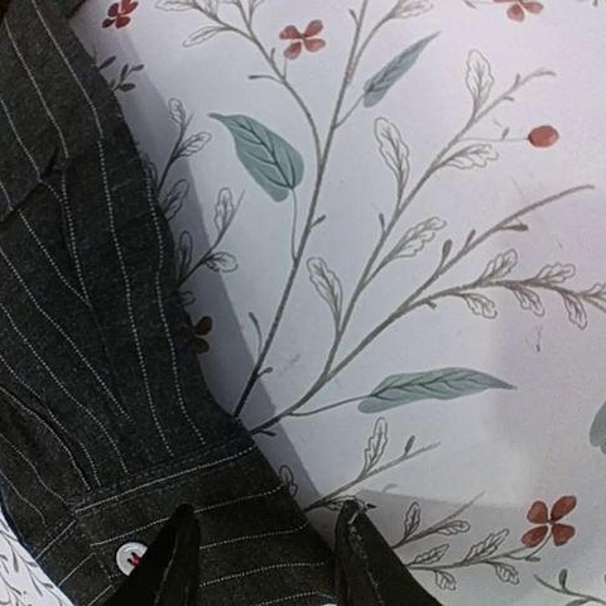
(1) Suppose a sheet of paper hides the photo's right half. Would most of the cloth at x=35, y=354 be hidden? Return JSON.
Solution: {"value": "no"}
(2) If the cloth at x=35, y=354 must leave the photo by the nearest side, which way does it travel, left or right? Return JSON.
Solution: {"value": "left"}
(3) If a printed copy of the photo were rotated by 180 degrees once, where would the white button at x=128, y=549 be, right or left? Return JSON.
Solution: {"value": "right"}
